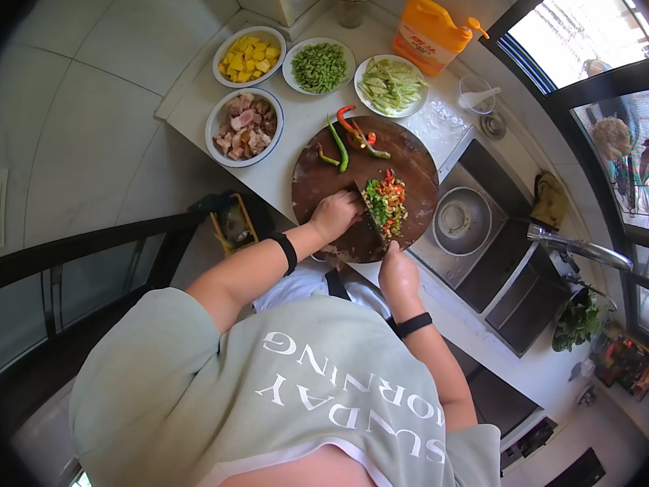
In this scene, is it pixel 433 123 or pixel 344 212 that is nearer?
pixel 344 212

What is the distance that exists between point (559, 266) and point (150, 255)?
1.996 meters

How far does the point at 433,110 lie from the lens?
1.708 ft

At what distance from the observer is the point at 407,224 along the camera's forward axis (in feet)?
1.801

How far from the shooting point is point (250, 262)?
38.3cm

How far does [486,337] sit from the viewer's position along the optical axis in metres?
0.644

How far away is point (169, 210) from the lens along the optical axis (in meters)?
0.824

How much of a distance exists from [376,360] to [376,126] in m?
0.468

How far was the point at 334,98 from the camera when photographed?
20.88 inches

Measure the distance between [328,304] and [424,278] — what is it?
383 millimetres

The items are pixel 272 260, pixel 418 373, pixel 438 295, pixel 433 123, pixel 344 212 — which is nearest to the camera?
pixel 418 373

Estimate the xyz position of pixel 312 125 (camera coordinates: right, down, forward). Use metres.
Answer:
(-0.031, -0.280, 0.550)

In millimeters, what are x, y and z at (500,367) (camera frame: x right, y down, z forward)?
(628, 453, 650)

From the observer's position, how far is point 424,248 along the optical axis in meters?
0.804

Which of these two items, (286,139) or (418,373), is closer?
(418,373)

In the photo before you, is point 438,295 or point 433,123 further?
point 438,295

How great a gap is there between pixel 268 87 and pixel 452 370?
727 millimetres

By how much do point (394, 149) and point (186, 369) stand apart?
54.6 cm

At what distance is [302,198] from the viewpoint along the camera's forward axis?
55.5 cm

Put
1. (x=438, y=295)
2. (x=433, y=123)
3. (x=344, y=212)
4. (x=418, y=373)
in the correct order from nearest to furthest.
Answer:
1. (x=418, y=373)
2. (x=344, y=212)
3. (x=433, y=123)
4. (x=438, y=295)

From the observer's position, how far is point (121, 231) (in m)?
0.689

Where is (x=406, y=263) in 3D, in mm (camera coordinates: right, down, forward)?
(154, 38, 456)

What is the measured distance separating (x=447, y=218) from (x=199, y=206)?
900mm
